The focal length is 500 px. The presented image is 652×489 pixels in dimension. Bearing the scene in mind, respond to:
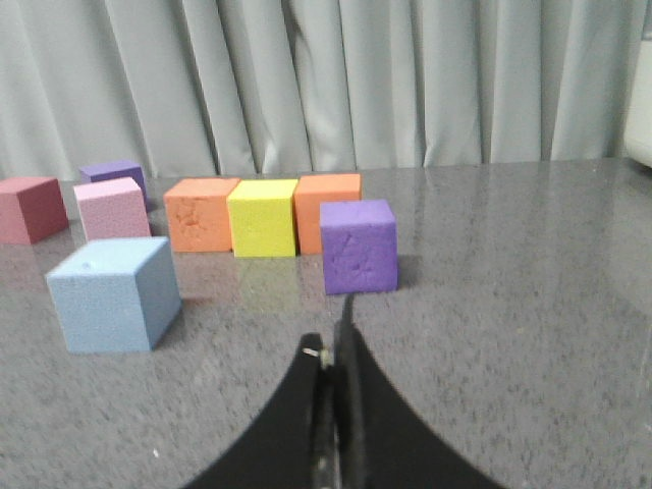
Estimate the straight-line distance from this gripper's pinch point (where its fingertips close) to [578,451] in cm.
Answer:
18.6

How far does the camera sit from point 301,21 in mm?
721

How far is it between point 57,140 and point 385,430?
0.873 m

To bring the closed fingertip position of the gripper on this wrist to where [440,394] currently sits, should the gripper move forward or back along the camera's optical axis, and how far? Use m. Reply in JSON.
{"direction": "forward", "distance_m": 0.167}

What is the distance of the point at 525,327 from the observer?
0.342 m

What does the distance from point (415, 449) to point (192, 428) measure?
23.3 cm

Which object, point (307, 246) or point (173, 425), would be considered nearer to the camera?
point (173, 425)

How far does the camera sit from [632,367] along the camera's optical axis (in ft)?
0.968

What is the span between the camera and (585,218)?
52.3 centimetres

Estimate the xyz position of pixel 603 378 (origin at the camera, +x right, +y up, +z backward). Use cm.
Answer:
(15.9, -8.3, -28.7)

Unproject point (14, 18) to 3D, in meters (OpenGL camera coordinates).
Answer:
(-0.453, 0.314, -0.742)

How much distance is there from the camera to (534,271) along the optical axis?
0.417 metres

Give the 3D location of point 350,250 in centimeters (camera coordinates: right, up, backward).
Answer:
(2.2, -1.3, -38.6)

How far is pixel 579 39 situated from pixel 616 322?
1.613ft

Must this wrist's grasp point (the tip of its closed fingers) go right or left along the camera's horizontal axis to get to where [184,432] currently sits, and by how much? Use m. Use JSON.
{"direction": "left", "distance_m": 0.077}

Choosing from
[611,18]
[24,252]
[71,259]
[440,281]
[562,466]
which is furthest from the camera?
[611,18]

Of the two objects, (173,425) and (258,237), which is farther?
(258,237)

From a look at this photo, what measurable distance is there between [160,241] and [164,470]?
0.171 metres

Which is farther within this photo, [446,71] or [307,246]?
[446,71]

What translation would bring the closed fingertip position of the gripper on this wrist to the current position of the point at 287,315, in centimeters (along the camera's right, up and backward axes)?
(-2.9, -3.0, -26.1)

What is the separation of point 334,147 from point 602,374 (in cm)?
54.4

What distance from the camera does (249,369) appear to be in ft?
1.042

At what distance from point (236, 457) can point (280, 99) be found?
2.352ft

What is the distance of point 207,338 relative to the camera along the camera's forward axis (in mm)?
355

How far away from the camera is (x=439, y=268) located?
0.435m

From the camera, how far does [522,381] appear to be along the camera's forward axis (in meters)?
0.290

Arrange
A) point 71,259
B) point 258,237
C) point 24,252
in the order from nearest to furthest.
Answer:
1. point 71,259
2. point 258,237
3. point 24,252
